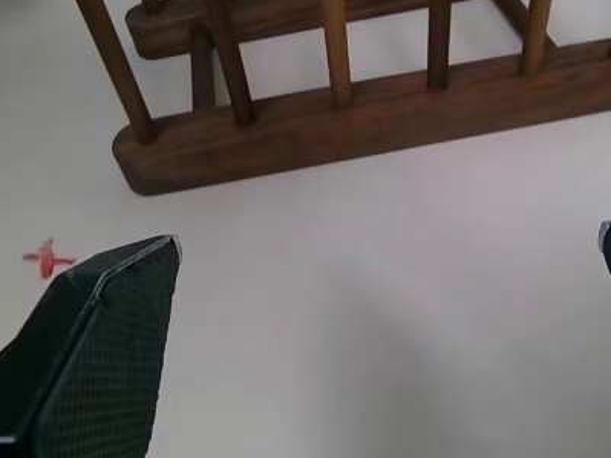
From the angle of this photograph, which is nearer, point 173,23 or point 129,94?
point 129,94

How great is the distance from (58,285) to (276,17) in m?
0.245

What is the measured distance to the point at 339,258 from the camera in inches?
8.13

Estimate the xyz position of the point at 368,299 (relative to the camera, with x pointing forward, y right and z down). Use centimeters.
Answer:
(19.3, 2.0, 2.2)

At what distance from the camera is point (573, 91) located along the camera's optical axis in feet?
0.728

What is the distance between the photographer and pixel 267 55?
0.294 m

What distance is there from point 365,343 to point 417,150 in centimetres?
8.6

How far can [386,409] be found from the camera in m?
0.168

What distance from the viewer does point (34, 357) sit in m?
0.064

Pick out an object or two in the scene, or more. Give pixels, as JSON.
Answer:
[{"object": "rack", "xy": [372, 78]}]

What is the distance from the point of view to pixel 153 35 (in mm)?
290

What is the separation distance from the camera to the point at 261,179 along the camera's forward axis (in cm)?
23.8

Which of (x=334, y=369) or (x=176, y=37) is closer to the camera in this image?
(x=334, y=369)

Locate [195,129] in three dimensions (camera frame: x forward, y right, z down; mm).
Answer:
(224, -40, -37)

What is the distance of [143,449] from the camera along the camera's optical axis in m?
0.084

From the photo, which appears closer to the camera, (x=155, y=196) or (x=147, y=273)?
(x=147, y=273)

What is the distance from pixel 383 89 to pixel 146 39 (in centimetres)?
13.1
